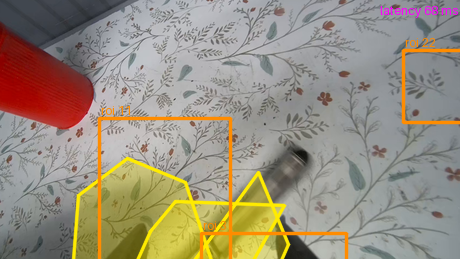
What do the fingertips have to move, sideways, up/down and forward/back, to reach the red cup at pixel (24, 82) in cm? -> 25.5 cm left; 2.6 cm up; 19.4 cm forward
